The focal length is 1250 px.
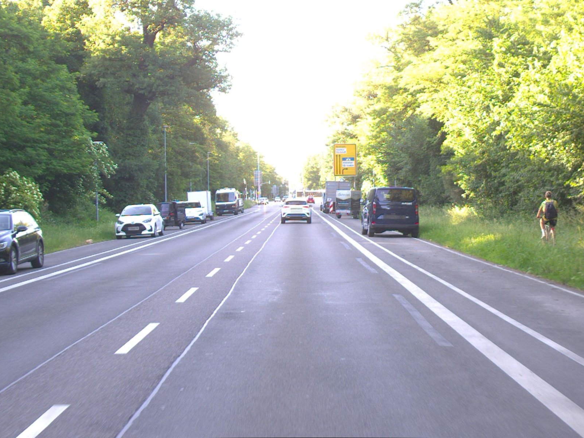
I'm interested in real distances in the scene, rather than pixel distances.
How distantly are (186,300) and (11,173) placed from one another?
4308 cm

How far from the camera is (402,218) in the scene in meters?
48.8

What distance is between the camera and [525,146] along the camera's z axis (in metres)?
48.8

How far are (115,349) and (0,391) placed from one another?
2661 millimetres

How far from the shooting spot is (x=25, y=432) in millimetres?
8157

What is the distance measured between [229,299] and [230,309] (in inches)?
59.2

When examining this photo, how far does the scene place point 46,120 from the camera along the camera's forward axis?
63.8 meters

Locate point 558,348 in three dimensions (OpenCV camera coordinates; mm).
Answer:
(2734, 1311, 12776)

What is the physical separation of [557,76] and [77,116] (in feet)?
101

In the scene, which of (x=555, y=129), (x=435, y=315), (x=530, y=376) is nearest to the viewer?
(x=530, y=376)

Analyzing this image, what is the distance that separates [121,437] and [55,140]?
189 feet

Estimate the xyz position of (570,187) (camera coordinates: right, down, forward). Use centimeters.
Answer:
(1022, -117, 4576)

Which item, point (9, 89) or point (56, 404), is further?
point (9, 89)

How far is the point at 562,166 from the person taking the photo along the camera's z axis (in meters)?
43.9

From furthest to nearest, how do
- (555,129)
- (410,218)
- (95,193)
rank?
(95,193) > (410,218) > (555,129)

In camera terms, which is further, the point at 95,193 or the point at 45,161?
the point at 95,193

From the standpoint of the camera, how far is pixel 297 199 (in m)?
74.4

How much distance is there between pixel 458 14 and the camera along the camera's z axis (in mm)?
77425

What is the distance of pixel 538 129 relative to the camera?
42.2 meters

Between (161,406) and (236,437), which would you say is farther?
(161,406)

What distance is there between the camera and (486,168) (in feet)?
206

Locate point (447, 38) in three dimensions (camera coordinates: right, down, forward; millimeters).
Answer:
(9600, -11050, 76873)

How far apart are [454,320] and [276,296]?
161 inches
